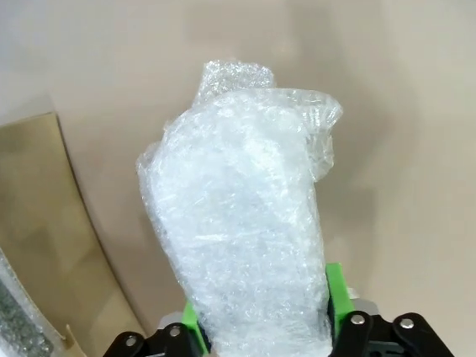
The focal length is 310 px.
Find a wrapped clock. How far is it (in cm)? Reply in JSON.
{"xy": [246, 245], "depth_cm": 10.0}
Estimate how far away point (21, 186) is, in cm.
11.7
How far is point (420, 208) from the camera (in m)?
0.184
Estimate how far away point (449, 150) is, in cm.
17.0
